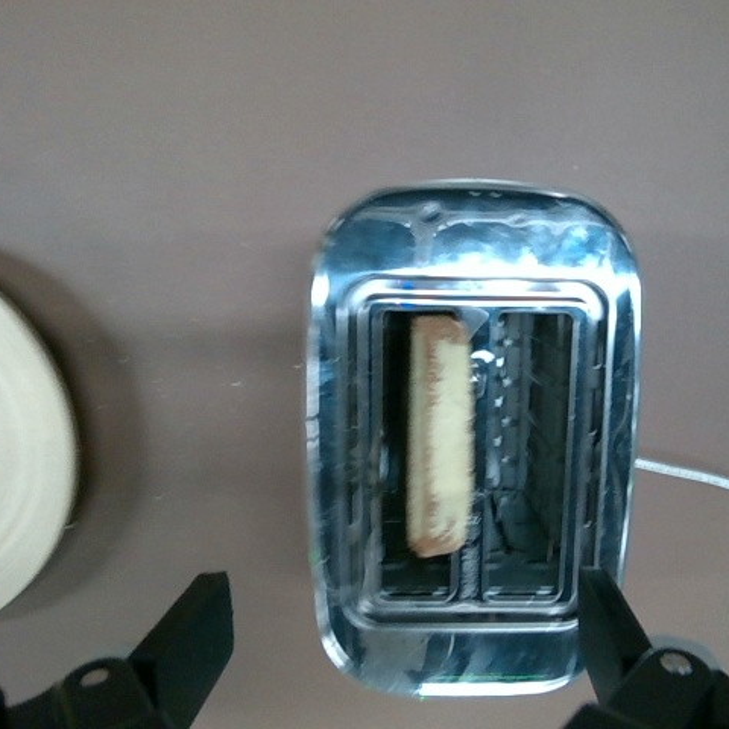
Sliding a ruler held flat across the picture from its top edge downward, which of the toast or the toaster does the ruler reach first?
the toast
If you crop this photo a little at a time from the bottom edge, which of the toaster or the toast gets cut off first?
the toaster
